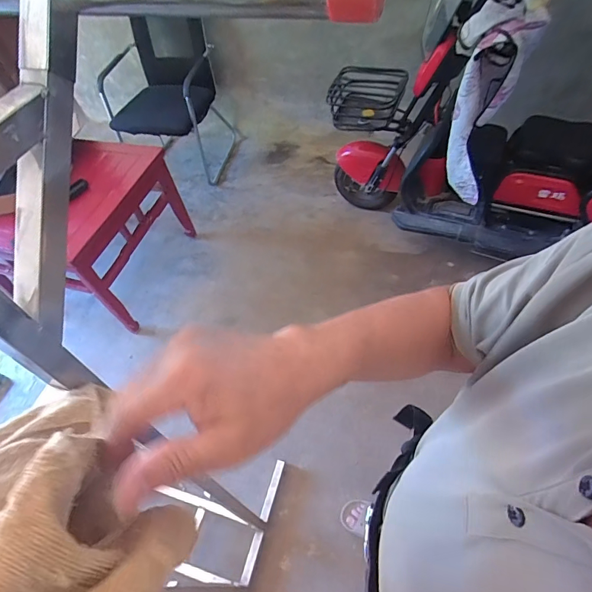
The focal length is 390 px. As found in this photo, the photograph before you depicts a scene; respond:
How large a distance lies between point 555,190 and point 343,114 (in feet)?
2.934

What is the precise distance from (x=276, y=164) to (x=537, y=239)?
1663 millimetres

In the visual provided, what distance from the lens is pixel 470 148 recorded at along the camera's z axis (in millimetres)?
1397

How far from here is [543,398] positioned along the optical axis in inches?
9.59

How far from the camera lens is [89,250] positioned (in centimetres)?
152.2

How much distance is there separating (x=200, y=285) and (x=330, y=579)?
4.415 feet

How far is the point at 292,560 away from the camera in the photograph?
4.024 ft

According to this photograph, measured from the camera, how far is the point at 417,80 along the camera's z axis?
57.36 inches

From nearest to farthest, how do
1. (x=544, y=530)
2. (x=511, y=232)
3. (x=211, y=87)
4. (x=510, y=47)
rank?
(x=544, y=530), (x=510, y=47), (x=511, y=232), (x=211, y=87)

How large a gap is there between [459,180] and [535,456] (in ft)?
4.924

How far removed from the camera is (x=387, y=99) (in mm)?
1646

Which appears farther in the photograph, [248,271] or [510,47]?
[248,271]

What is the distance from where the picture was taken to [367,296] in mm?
1869

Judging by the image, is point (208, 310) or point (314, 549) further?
point (208, 310)

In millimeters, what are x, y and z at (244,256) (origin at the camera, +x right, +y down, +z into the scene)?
(-272, -209, 2063)

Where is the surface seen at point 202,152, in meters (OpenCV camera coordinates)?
(-0.584, -0.894, 2.417)

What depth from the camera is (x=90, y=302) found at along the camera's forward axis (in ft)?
6.366

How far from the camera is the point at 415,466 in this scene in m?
0.399

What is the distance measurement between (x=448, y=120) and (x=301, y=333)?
5.347 ft

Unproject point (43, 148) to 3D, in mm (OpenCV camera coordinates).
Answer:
(-186, -108, 286)

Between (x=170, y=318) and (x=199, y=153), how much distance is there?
1.158 metres

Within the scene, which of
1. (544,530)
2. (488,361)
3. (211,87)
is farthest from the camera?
(211,87)
